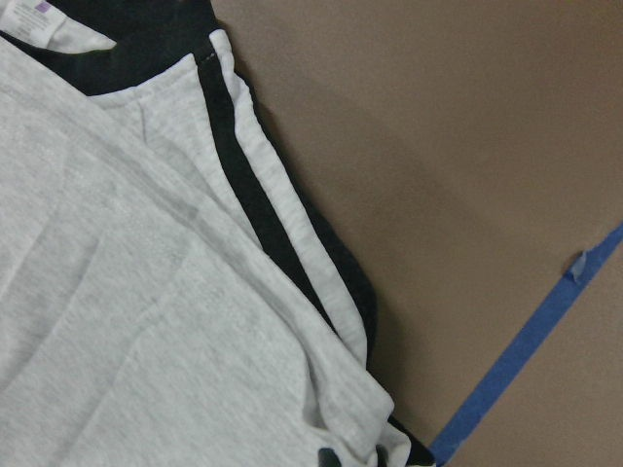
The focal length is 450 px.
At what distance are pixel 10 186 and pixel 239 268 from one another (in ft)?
0.39

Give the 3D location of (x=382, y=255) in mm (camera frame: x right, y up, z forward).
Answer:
(30, -10, 192)

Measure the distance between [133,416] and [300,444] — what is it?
7.9 cm

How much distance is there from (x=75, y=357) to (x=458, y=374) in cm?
17.1

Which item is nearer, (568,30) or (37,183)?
(568,30)

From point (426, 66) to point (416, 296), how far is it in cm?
9.7

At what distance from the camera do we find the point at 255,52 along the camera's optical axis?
19.7cm

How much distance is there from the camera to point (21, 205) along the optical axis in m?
0.21

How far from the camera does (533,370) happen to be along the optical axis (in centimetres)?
18.5

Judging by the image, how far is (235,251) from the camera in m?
0.19

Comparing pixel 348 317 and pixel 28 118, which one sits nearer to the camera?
pixel 348 317

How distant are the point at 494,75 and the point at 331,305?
117 mm

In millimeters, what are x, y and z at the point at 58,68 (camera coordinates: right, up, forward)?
(-118, 76, 208)

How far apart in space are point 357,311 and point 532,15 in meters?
0.14

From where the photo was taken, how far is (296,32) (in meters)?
0.20

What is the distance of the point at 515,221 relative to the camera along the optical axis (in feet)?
0.61

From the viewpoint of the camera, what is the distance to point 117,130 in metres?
0.20

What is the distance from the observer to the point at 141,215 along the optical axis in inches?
7.84

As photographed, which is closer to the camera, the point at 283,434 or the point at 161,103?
the point at 283,434

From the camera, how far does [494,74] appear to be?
0.611 ft

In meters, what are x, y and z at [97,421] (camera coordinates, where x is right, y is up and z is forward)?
(-0.098, -0.086, 0.204)
